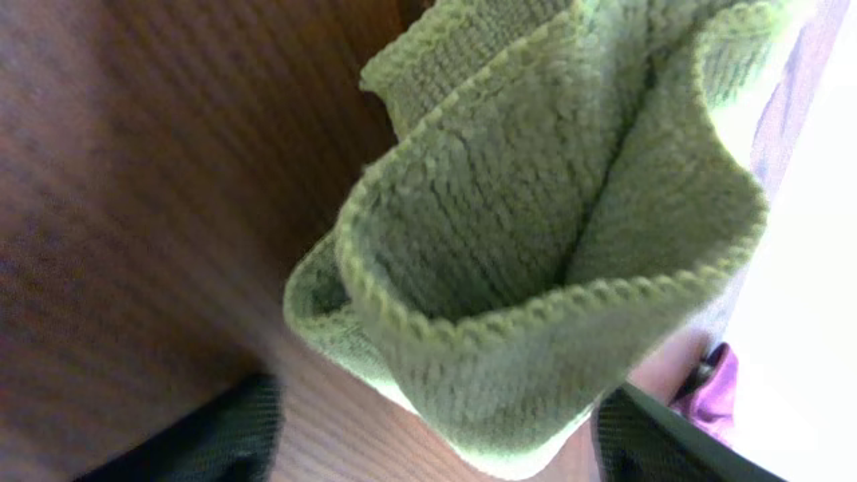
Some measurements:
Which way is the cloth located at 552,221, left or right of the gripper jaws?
right
